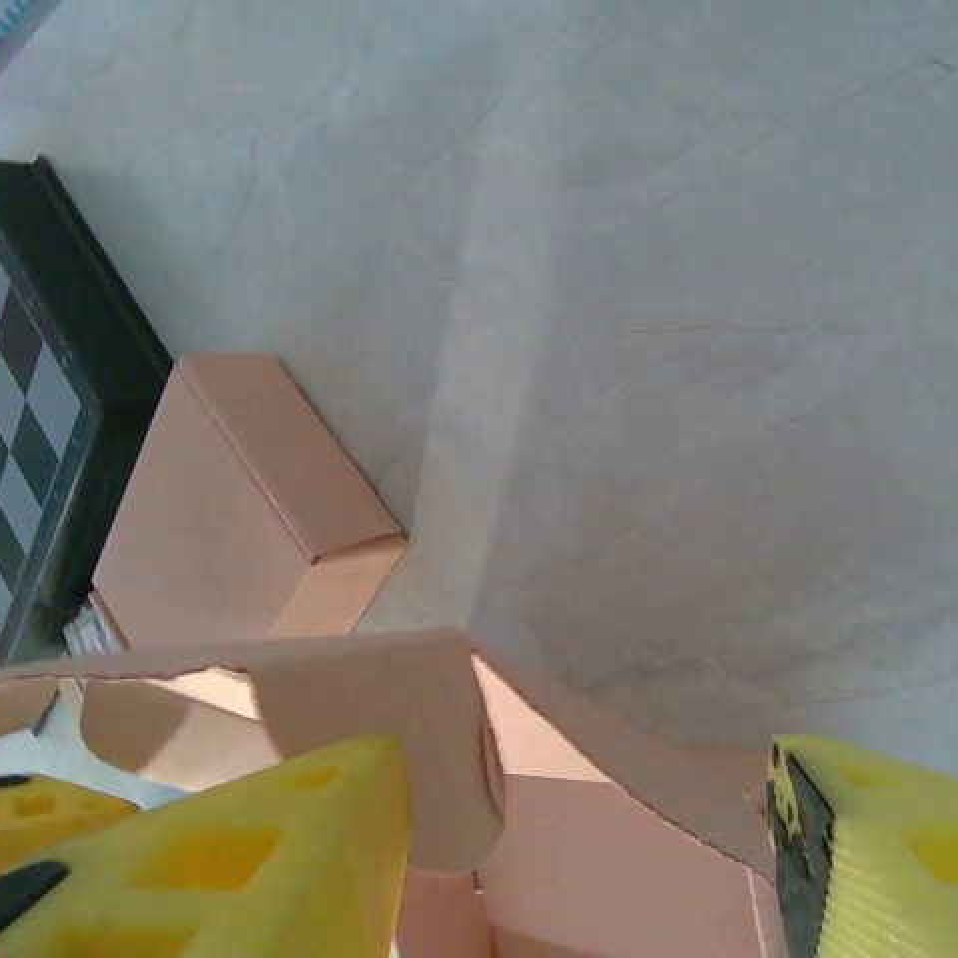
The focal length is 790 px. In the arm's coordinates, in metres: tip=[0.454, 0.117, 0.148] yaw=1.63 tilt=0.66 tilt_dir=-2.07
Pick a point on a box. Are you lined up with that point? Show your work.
Box: pixel (252, 533)
Going straight down, the gripper lands at: (867, 560)
Error right in the picture ≈ -0.208 m
Error up in the picture ≈ -0.007 m (measured in the arm's xy plane; from this camera angle, the point appears above the landing spot)
Picture right, in the arm's axes = (cos(yaw), sin(yaw)) = (cos(1.63), sin(1.63)) = (-0.059, 0.998)
Picture up, in the arm's axes = (-sin(yaw), cos(yaw)) = (-0.998, -0.059)
Move = error right × picture right + error up × picture up = -0.208 × (-0.059, 0.998) + (-0.007) × (-0.998, -0.059) = (0.019, -0.207) m
Goal = tip + move = (0.454, 0.117) + (0.019, -0.207) = (0.473, -0.090) m
Length of the move = √(0.019² + (-0.207)²) = 0.208 m
Lined up (within 0.02 m)? 0.208 ≥ 0.02, so no
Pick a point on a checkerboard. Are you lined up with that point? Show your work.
Checkerboard: pixel (38, 448)
Going straight down, the gripper lands at: (867, 560)
Error right in the picture ≈ -0.387 m
Error up in the picture ≈ 0.018 m
Picture right, in the arm's axes = (cos(yaw), sin(yaw)) = (cos(1.63), sin(1.63)) = (-0.059, 0.998)
Picture up, in the arm's axes = (-sin(yaw), cos(yaw)) = (-0.998, -0.059)
Move = error right × picture right + error up × picture up = -0.387 × (-0.059, 0.998) + 0.018 × (-0.998, -0.059) = (0.005, -0.387) m
Goal = tip + move = (0.454, 0.117) + (0.005, -0.387) = (0.459, -0.270) m
Length of the move = √(0.005² + (-0.387)²) = 0.387 m
Lined up (within 0.02 m)? 0.387 ≥ 0.02, so no
